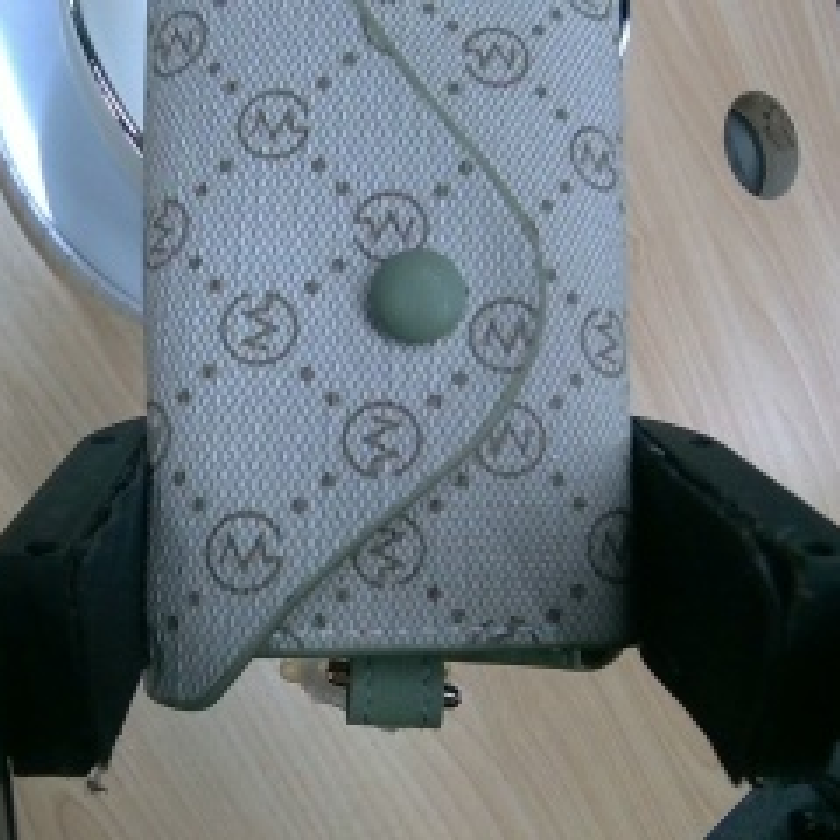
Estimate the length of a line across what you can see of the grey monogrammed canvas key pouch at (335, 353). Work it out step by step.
Actual size ≈ 5.3 cm
Endpoints: (148, 353), (624, 353)
Size in pixels = 624 - 148 = 476 px
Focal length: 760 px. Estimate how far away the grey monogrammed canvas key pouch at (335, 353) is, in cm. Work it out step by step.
Depth = focal length · actual size / size in pixels = 760 · 5.3 / 476 = 8.5 cm
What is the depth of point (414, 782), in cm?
26.4
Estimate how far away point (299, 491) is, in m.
0.08
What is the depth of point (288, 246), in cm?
8.4
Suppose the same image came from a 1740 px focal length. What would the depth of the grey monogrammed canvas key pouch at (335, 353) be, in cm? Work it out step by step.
Depth = focal length · actual size / size in pixels = 1740 · 5.3 / 476 = 19.4 cm
